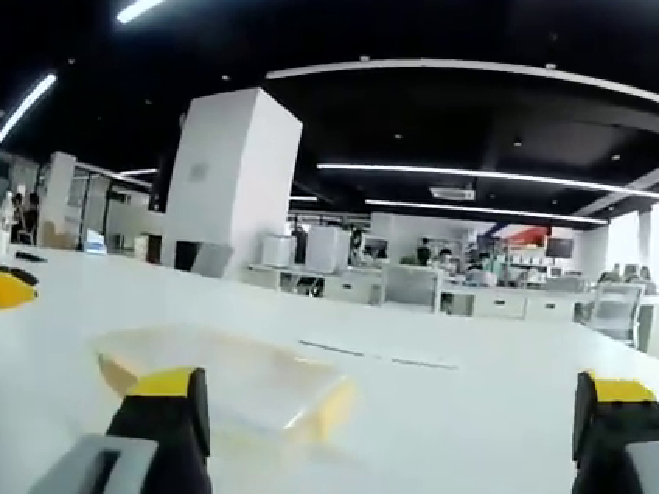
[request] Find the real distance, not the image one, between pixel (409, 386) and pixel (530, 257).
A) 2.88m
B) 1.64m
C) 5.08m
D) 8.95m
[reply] C
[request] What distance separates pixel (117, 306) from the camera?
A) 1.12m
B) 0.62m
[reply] B
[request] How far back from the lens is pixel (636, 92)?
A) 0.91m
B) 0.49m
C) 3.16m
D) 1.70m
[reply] D
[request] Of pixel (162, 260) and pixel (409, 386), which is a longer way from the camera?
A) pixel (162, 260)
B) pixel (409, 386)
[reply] A
